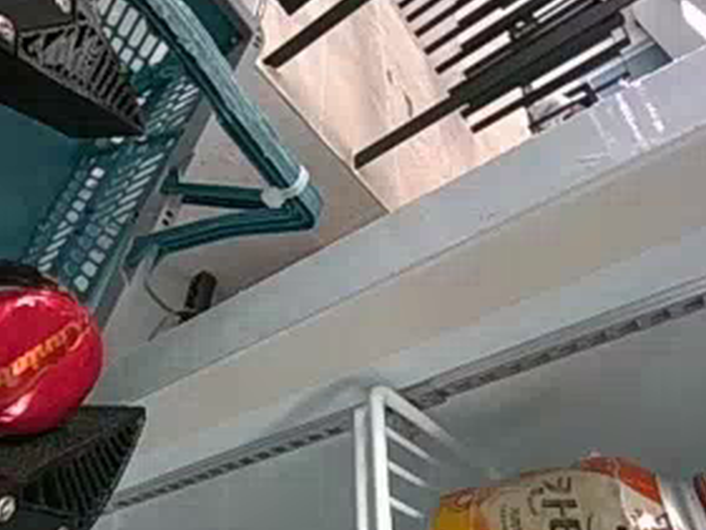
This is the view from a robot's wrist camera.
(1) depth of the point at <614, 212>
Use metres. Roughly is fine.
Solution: about 0.21 metres
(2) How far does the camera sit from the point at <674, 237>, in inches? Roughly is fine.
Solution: about 9 inches
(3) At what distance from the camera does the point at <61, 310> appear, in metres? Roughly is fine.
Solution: about 0.14 metres
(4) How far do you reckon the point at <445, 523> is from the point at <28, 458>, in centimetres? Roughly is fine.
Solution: about 18 centimetres
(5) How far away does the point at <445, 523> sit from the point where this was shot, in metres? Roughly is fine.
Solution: about 0.25 metres
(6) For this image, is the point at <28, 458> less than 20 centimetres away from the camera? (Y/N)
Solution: Y
